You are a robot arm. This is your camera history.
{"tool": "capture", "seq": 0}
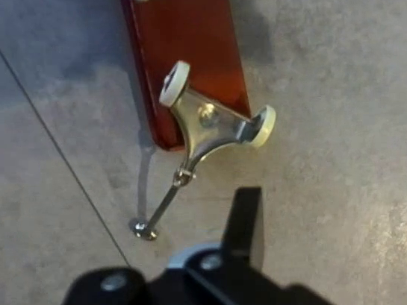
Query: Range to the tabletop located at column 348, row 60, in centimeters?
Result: about 28.5 cm
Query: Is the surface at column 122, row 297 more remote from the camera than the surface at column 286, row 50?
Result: no
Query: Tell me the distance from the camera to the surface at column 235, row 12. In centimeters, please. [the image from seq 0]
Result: about 28.1 cm
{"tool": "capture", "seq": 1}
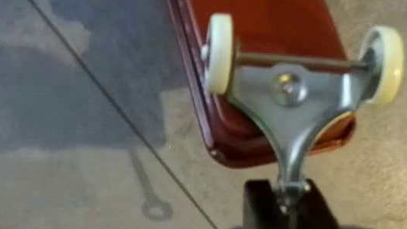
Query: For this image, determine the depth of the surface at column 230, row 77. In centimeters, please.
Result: about 15.6 cm
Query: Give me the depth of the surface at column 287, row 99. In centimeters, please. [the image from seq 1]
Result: about 15.8 cm
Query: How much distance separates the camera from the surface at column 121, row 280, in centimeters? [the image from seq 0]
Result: about 11.3 cm
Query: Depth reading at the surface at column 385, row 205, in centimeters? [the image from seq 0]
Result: about 29.3 cm
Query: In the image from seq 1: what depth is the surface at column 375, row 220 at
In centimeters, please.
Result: about 24.7 cm
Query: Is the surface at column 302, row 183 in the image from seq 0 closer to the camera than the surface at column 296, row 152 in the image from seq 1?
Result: no
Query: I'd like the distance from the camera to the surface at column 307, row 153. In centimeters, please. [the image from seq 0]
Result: about 28.9 cm
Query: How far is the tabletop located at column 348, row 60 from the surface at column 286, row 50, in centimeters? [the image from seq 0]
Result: about 3.4 cm
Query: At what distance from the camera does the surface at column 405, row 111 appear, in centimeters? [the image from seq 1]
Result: about 24.3 cm
